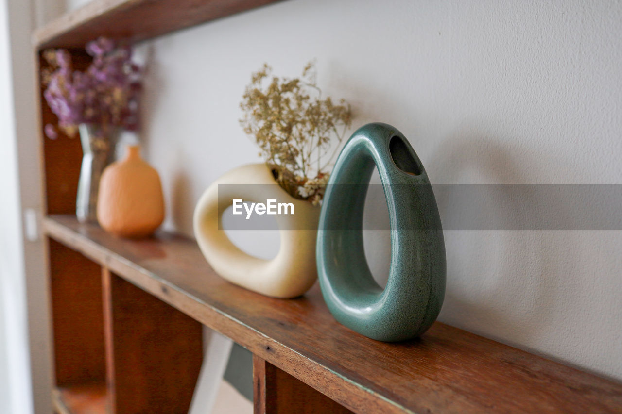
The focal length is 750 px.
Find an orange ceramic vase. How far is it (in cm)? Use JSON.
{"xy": [130, 197], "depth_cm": 102.4}
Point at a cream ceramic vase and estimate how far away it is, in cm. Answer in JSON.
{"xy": [291, 233], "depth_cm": 72.1}
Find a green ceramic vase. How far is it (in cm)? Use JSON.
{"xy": [406, 240], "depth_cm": 59.8}
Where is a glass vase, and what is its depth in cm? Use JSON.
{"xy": [93, 166], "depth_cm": 117.1}
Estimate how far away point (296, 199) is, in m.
0.73
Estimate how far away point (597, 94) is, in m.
0.57
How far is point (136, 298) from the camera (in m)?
0.96
